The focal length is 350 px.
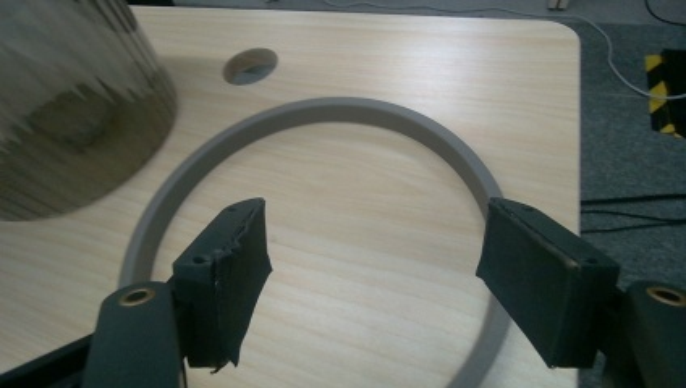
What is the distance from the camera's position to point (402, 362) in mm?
160

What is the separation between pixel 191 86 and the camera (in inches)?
11.85

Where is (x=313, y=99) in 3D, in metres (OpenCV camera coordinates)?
(-0.021, -0.067, 0.246)

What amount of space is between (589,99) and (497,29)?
0.988 m

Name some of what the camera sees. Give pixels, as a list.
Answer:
- flat grey ring [324, 110]

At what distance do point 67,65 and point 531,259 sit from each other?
23.8 cm

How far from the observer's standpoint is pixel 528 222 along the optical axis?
0.082 m

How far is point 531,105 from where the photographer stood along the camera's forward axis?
229 millimetres

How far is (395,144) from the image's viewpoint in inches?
9.03

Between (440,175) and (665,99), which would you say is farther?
(665,99)

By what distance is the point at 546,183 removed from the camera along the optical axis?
19.7cm

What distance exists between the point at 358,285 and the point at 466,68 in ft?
0.588

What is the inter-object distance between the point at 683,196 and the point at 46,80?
1.179m

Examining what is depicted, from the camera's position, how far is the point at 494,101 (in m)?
0.237

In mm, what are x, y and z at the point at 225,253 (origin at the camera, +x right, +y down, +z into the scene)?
(-24, 12, 72)

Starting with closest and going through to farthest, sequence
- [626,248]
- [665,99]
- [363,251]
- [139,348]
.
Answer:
[139,348]
[363,251]
[626,248]
[665,99]

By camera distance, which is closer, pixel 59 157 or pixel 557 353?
pixel 557 353

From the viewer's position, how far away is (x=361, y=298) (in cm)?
17.9
